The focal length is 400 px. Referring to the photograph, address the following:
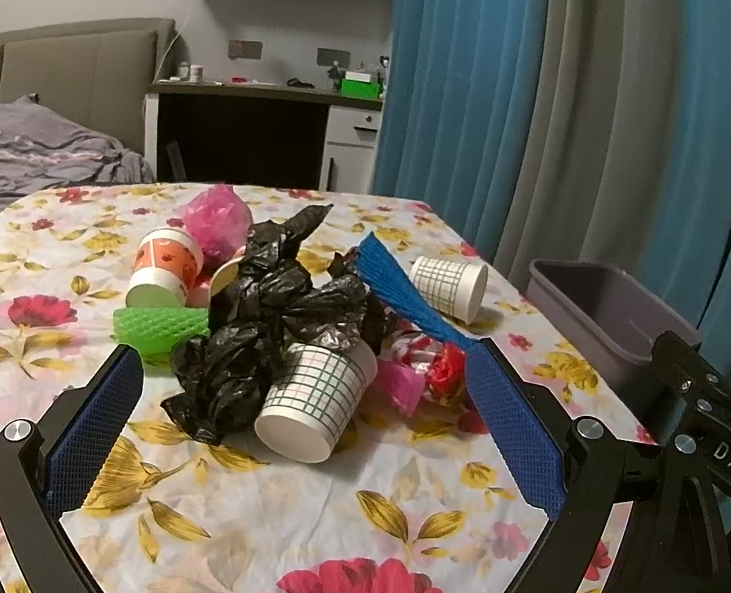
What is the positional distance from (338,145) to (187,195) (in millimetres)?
973

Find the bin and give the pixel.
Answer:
[604,318]

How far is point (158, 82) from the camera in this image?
4.225 feet

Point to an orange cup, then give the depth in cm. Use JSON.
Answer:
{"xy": [165, 266], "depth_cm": 32.3}

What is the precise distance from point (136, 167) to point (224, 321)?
4.456ft

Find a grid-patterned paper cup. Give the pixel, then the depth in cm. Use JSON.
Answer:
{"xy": [313, 403], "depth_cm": 23.4}

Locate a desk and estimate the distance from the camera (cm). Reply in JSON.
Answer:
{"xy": [257, 116], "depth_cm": 150.4}

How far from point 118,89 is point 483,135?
1531 millimetres

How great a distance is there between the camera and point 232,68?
5.528 feet

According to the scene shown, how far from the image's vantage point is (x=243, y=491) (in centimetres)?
21.9

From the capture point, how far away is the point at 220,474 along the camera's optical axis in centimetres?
22.5

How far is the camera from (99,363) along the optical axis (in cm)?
27.1

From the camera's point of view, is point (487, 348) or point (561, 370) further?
point (561, 370)

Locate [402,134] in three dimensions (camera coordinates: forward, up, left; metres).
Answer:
(1.287, 0.550, -0.138)

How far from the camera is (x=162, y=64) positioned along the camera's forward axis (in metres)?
1.414

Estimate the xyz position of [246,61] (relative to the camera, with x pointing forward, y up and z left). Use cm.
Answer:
(168.9, 118.0, 57.7)

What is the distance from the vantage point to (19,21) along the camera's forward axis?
1096 millimetres

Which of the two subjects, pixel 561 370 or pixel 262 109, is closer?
pixel 561 370

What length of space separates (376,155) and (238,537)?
4.877ft

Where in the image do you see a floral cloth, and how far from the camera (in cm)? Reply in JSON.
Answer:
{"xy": [244, 527], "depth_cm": 19.8}

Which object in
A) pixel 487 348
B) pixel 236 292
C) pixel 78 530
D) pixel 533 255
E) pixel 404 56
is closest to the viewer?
pixel 487 348

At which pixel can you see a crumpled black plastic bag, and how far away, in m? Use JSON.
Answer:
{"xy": [270, 318], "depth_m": 0.254}

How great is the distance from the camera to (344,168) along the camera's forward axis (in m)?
1.549
